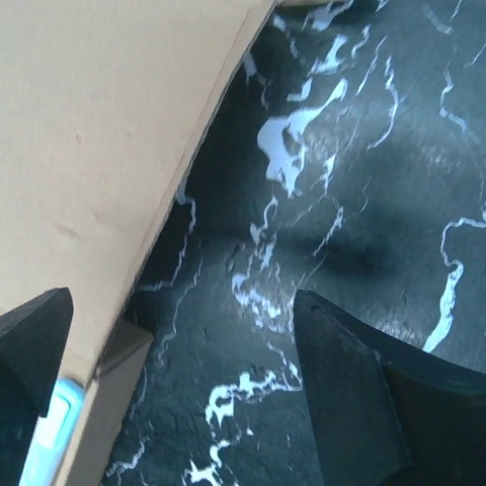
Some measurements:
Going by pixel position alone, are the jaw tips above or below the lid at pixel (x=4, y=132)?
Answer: below
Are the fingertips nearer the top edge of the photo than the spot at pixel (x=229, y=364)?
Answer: yes
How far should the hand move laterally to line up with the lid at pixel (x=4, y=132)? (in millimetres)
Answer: 89 millimeters to the left
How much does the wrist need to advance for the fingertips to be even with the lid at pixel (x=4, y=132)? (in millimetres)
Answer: 101 millimeters
